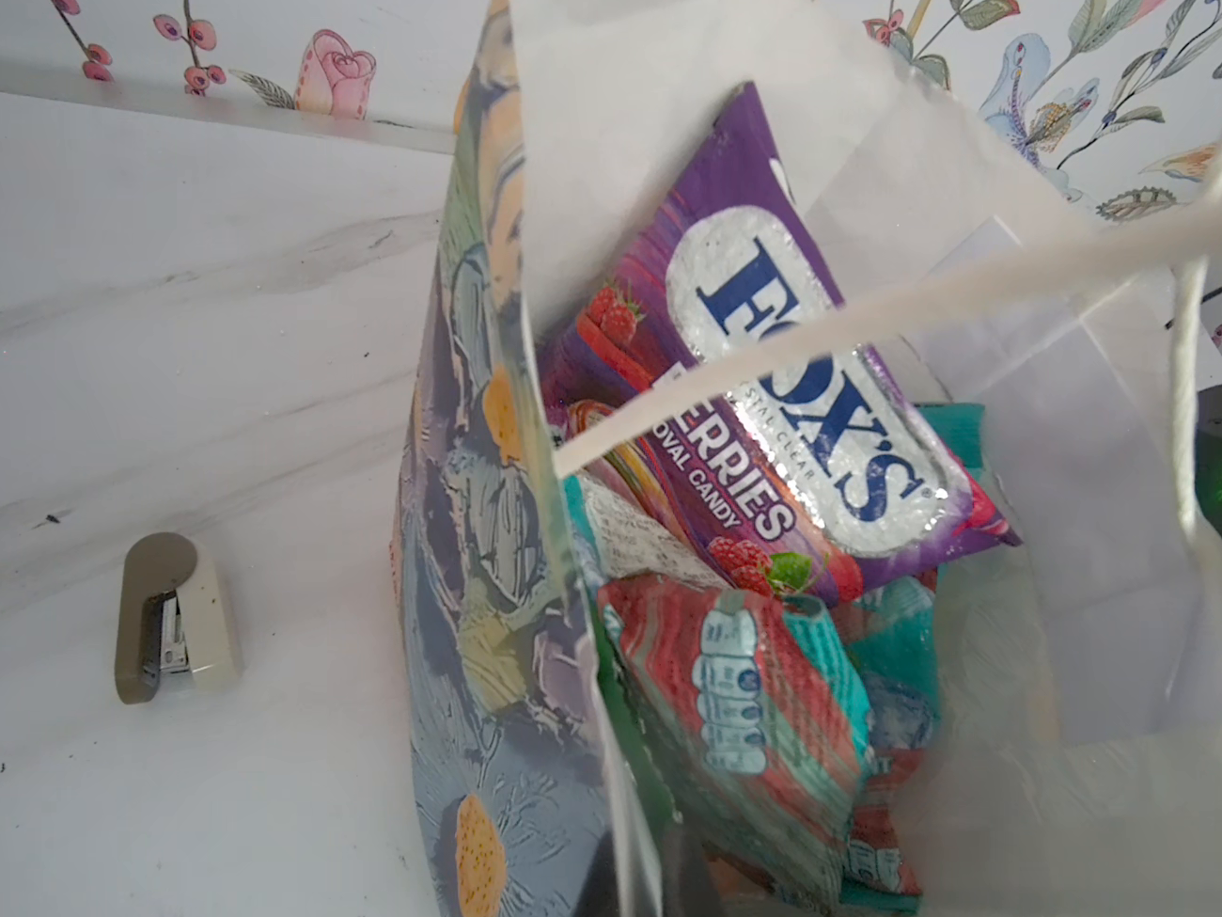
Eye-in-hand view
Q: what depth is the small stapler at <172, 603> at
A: 27.4 centimetres
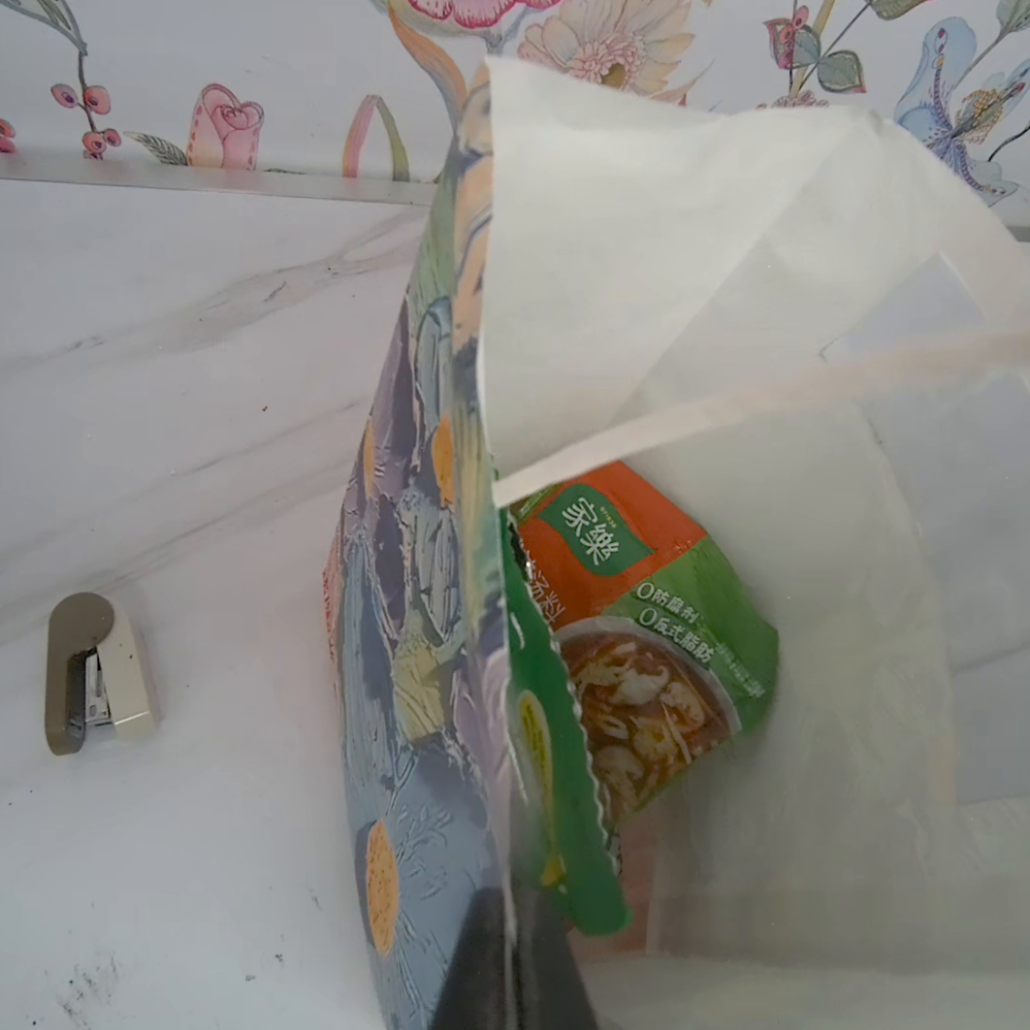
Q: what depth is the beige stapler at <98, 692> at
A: 29.6 centimetres
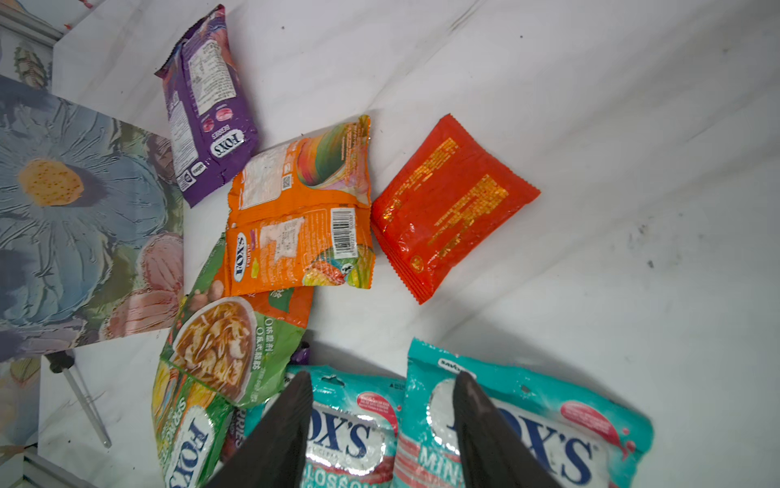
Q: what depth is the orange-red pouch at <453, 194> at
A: 18.8 centimetres
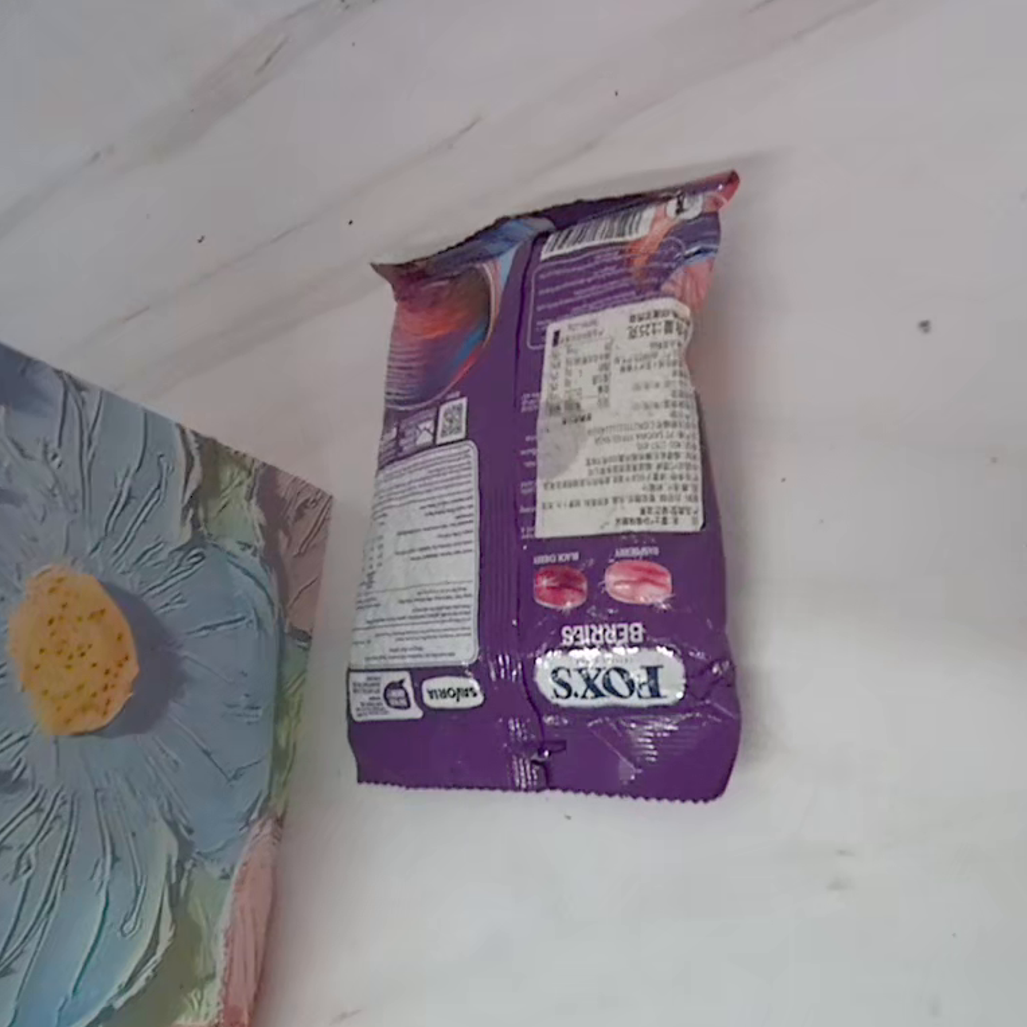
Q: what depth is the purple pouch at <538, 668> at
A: 25.2 centimetres
